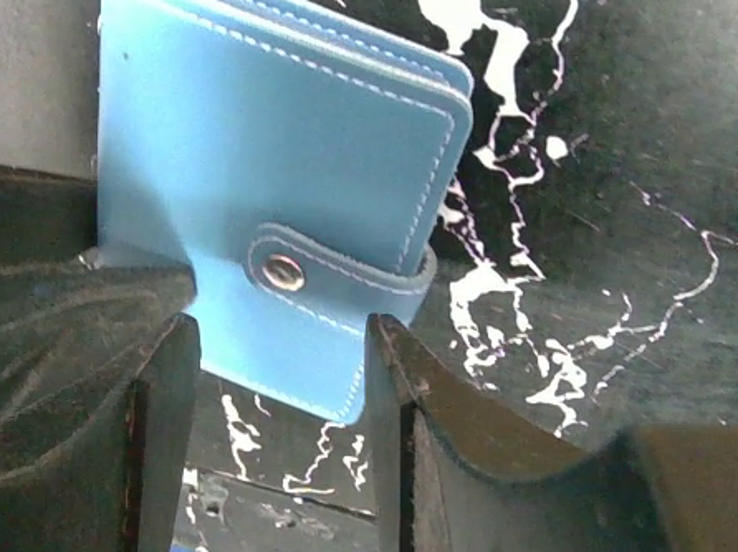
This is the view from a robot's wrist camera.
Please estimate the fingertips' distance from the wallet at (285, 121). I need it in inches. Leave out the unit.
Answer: 1.7
